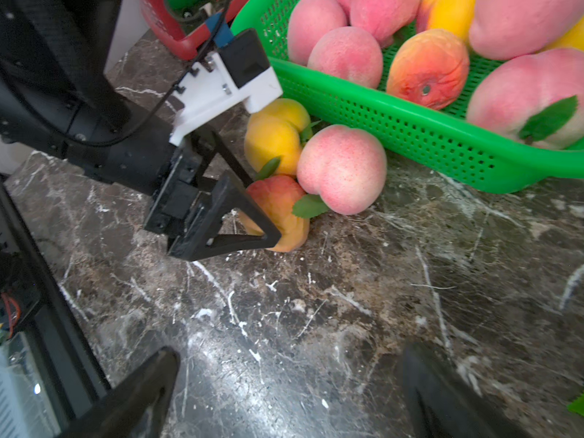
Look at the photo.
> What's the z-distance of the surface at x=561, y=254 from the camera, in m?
0.203 meters
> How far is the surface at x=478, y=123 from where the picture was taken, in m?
0.216 meters
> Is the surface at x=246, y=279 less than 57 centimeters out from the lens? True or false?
True
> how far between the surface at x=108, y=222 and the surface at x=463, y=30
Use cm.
49.9 centimeters
